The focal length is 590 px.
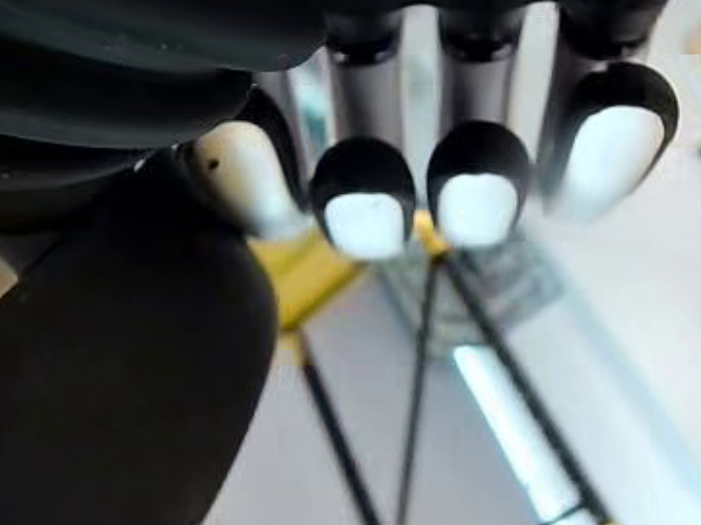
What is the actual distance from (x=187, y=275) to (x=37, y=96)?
5.0 centimetres

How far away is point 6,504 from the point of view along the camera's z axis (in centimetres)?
7.9

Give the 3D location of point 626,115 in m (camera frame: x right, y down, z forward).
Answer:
(0.045, -0.024, 0.093)

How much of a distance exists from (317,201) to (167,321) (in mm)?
33

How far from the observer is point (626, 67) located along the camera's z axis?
93 mm

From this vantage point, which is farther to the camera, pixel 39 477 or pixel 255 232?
pixel 255 232

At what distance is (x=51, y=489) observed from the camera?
0.265ft

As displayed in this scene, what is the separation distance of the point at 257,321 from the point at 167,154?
34 mm

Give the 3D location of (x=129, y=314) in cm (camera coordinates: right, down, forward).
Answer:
(-3.4, 0.8, 9.6)

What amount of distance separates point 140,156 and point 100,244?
0.024 metres

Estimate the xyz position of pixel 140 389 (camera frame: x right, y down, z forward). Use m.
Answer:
(-0.031, 0.019, 0.092)

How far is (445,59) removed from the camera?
0.350 feet

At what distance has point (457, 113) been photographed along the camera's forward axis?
11.4 centimetres

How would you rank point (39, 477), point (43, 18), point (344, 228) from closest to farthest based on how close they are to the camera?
1. point (43, 18)
2. point (39, 477)
3. point (344, 228)

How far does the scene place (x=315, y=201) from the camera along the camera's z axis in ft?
0.358

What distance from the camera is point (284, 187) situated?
10.8cm

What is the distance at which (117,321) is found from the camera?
9.4 cm

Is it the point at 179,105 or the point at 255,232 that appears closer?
the point at 179,105

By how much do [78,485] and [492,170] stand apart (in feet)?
0.265

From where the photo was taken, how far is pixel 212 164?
0.103 m

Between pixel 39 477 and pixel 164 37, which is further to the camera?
pixel 39 477

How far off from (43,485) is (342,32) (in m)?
0.080

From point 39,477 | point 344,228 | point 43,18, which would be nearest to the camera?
point 43,18
